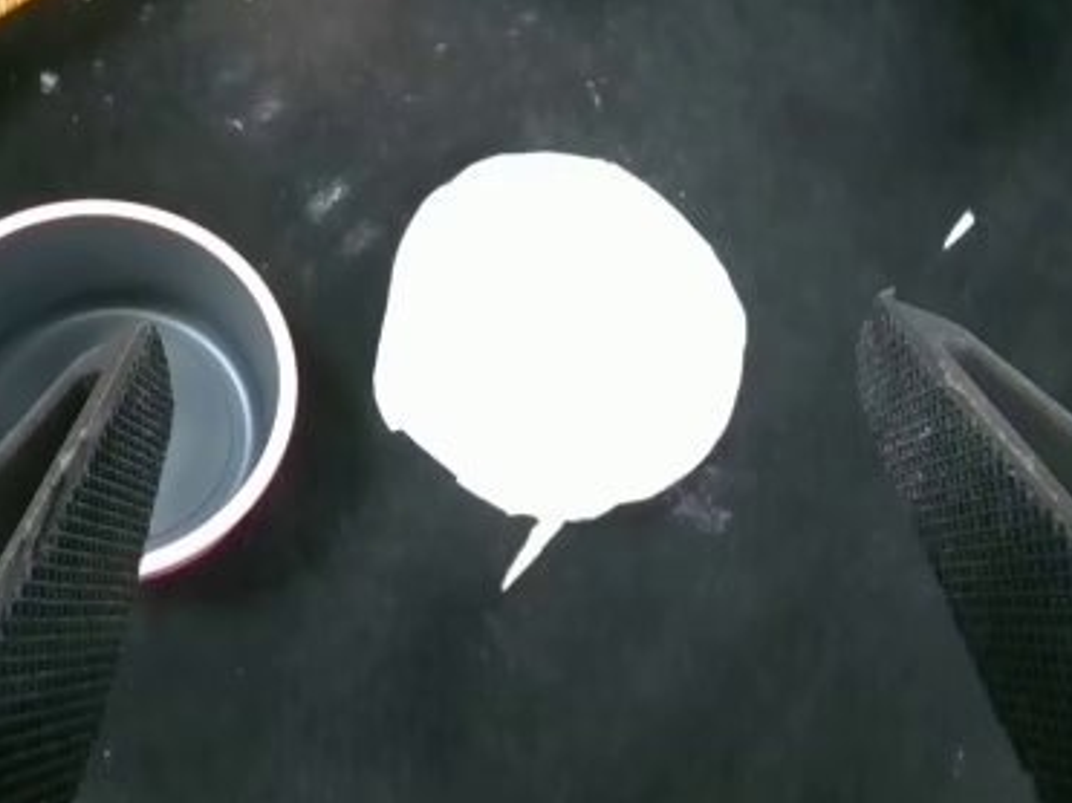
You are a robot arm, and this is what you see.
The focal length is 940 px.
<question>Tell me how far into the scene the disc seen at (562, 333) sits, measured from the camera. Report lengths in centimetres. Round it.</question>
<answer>That's 26 cm.</answer>
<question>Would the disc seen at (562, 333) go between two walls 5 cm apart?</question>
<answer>No.</answer>
